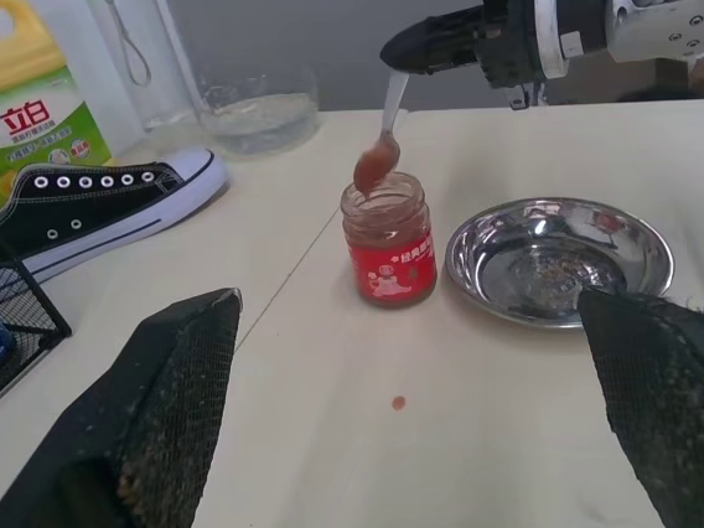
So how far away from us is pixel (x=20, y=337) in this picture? 387 millimetres or so.
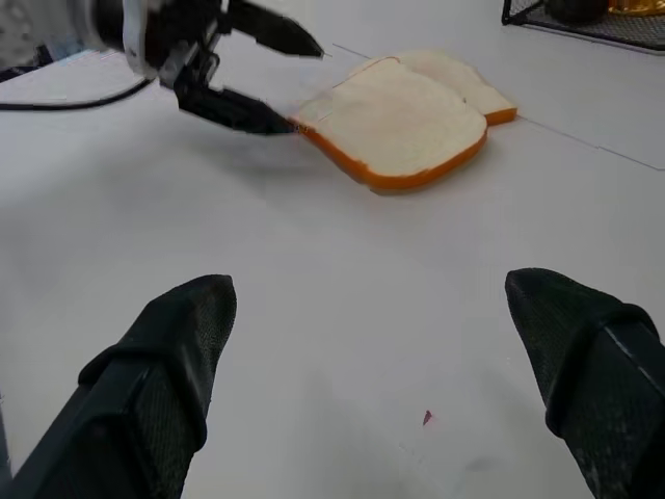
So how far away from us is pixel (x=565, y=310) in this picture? 76 millimetres or so.
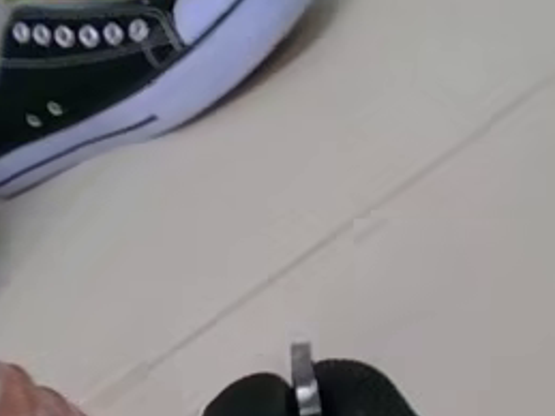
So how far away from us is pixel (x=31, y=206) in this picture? 513 millimetres or so.
